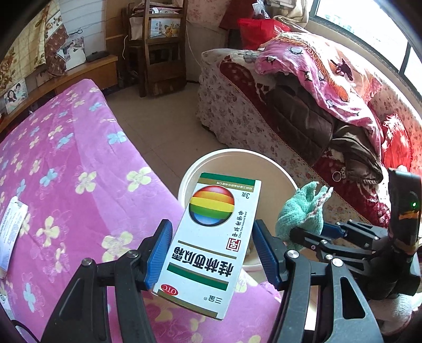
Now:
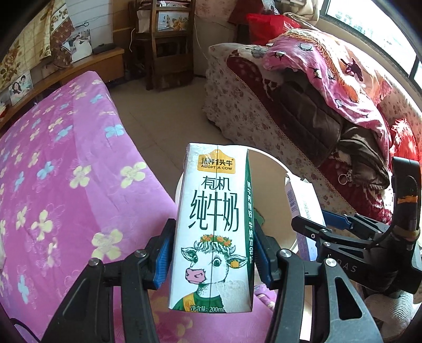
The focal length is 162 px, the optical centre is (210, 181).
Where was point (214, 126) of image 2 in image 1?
[209, 131]
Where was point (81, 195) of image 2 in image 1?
[87, 200]
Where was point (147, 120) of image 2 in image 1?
[142, 127]
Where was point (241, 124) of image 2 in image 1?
[235, 128]
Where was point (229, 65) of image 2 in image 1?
[222, 71]
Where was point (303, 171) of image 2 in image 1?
[297, 171]
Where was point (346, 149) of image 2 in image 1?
[338, 147]
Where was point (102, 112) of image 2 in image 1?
[103, 119]
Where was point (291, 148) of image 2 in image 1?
[285, 149]
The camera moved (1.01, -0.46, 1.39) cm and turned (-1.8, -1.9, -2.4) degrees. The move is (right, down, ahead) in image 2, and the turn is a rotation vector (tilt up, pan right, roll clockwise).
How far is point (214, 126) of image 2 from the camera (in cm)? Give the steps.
In image 1: (209, 131)
Lens distortion: small
With the camera's turn undone = (209, 131) rotated by (1.8, 1.9, 2.4) degrees = (217, 125)
Shift in x = 217 - 214 = 3 px, too small to triangulate
Estimated depth ≈ 95.2 cm
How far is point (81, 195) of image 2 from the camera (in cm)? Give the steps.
In image 1: (87, 200)
Lens distortion: too large to triangulate
Estimated depth ≈ 15.6 cm
